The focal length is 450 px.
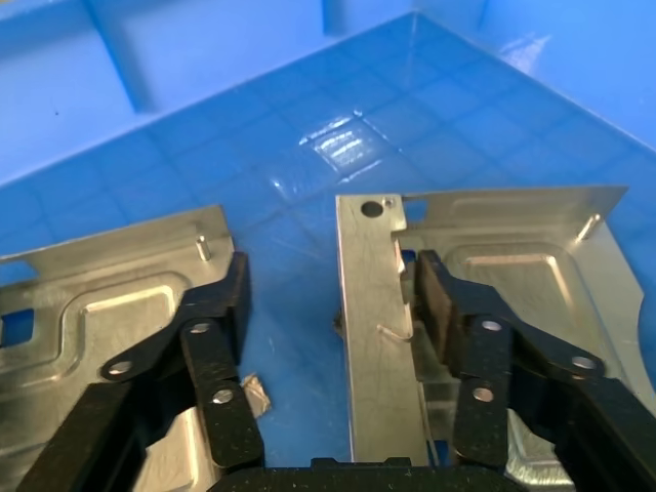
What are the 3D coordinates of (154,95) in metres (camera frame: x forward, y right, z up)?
(0.221, -0.088, 0.076)

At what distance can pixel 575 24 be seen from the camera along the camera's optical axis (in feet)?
0.72

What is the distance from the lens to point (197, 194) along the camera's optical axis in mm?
201

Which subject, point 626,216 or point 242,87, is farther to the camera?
point 242,87

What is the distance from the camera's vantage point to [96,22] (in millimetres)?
184

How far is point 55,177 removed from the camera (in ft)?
0.68

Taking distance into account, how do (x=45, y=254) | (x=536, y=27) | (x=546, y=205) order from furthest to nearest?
(x=536, y=27), (x=546, y=205), (x=45, y=254)

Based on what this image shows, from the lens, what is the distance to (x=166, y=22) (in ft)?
0.66

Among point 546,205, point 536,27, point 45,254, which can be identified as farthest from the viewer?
point 536,27

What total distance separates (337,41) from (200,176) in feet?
0.41

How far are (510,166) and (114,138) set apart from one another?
19.5cm

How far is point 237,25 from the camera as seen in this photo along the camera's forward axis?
22.3 cm

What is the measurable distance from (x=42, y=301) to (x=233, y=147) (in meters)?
0.11

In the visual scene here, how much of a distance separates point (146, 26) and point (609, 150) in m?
0.23

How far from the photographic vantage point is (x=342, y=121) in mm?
230

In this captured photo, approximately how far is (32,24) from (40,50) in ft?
0.04

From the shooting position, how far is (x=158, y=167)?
0.691 feet

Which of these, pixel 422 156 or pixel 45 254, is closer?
pixel 45 254

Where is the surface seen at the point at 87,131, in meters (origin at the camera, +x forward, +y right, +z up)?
(0.212, -0.118, 0.056)

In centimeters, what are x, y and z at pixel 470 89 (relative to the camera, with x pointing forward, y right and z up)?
(24.5, 7.6, 8.4)

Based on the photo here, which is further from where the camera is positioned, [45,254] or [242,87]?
[242,87]

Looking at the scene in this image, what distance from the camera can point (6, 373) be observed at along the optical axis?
0.475 feet

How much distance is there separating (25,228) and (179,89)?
100mm
